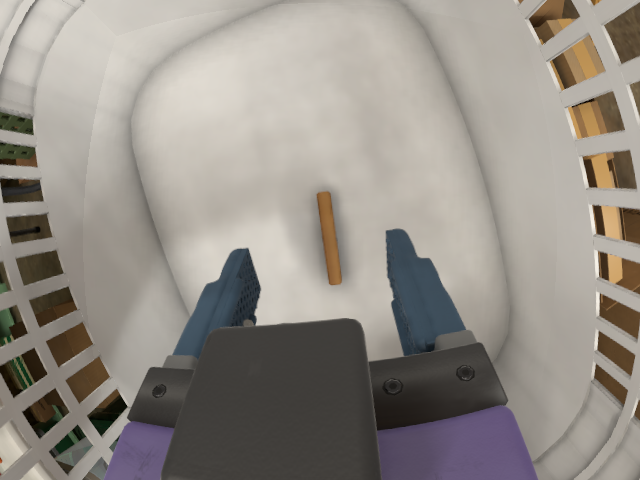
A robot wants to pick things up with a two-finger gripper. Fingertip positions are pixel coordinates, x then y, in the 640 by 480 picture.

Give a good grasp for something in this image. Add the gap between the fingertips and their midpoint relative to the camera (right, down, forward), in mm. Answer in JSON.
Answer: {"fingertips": [[309, 240], [350, 235]], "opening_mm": 33, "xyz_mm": [8, -2, 235]}

